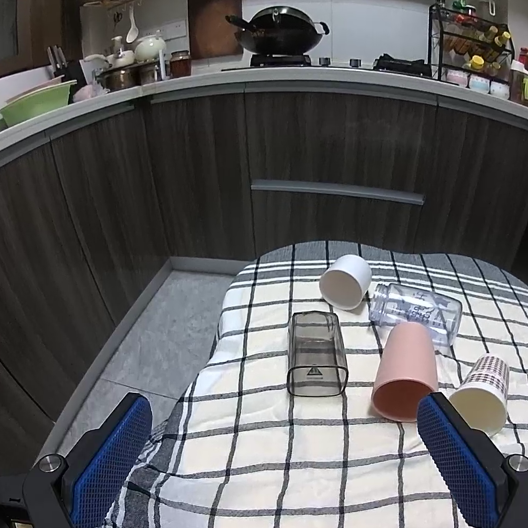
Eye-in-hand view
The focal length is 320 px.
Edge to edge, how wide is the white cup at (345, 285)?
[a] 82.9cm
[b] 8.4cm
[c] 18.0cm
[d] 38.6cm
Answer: [b]
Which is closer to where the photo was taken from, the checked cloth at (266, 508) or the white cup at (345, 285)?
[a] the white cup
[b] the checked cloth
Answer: [b]
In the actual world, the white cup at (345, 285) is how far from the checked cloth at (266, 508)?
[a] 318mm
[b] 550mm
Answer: [a]
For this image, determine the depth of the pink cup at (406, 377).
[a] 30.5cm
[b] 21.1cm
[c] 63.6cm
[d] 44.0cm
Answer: [a]
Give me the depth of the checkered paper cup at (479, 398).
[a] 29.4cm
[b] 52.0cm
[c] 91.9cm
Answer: [a]
